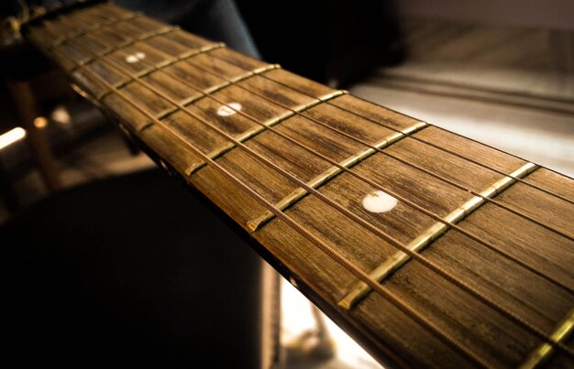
I'd like the real length of the metal fret wire at (97,27), please. 37 millimeters
Which has the larger distance to the camera, the metal fret wire at (97,27) or the fret at (432,234)? the metal fret wire
So how long's the fret at (432,234)? 44 millimeters
